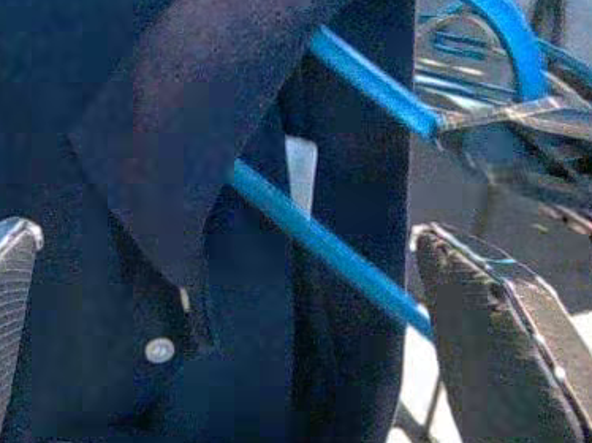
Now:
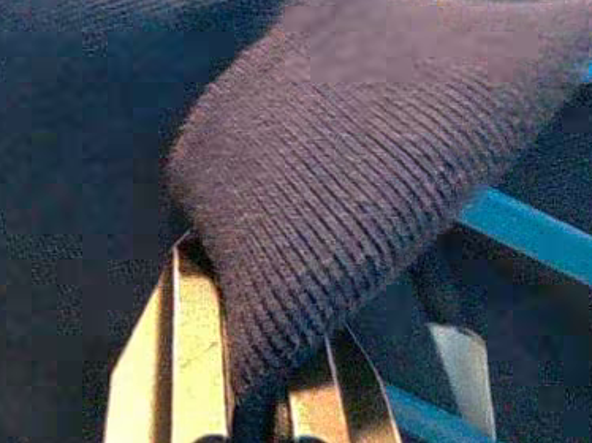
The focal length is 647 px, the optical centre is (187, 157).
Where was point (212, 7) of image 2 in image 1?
moved
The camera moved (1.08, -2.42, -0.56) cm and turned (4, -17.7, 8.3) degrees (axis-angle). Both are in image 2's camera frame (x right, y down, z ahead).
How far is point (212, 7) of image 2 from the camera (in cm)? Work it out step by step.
Match in image 1: it moved, so can't triangulate
Depth ≈ 9.6 cm
